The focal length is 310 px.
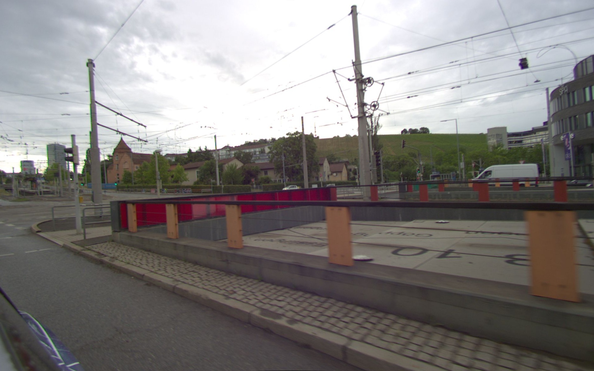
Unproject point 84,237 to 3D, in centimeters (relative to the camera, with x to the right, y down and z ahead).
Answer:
(-603, 151, 896)

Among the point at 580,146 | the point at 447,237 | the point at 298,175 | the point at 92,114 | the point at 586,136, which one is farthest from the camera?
the point at 298,175

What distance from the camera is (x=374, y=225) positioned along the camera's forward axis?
10.5 metres

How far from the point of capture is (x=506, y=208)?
995cm

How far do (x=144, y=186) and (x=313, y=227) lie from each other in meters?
78.2

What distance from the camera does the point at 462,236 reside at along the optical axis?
6899mm

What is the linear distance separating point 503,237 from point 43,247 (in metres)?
10.7

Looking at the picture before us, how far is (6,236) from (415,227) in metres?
13.3

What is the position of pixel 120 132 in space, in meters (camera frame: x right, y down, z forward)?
(-12.60, -3.73, 22.63)

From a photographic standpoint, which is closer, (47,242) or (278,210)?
(47,242)

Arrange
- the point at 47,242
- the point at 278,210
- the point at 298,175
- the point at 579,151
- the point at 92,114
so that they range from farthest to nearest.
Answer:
the point at 298,175
the point at 579,151
the point at 92,114
the point at 278,210
the point at 47,242

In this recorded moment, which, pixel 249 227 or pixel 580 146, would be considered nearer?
pixel 249 227

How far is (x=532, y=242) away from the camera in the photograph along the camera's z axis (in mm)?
5679

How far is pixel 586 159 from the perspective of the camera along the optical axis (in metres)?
47.1

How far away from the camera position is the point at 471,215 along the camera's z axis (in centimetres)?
1059

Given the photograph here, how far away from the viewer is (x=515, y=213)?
385 inches

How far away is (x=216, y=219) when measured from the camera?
382 inches

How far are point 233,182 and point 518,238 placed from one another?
67.9 meters

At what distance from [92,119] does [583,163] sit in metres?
62.6

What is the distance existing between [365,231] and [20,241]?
398 inches

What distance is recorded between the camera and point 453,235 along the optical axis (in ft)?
23.3

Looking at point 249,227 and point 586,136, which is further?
point 586,136

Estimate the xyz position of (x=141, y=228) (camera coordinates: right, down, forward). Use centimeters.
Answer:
(-387, 109, 793)
